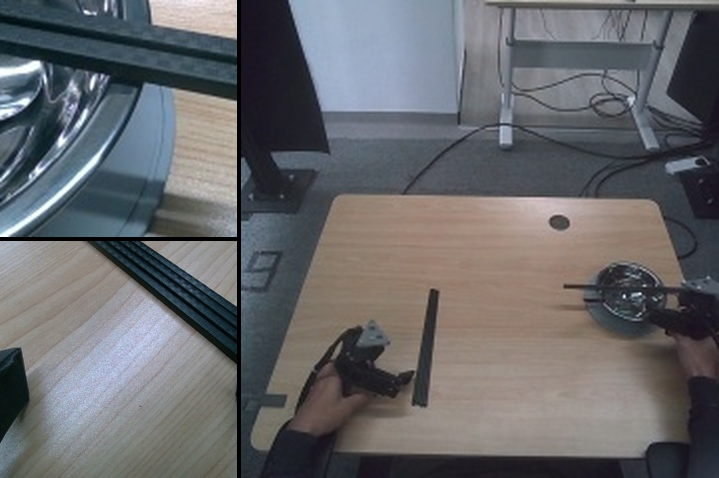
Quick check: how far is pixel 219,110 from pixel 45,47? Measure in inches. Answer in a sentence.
A string stretched from pixel 219,110 to pixel 45,47 would measure 3.2 in.
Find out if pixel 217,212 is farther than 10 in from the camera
no
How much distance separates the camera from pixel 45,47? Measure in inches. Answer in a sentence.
In camera coordinates, pixel 45,47 has a depth of 3.6 in.
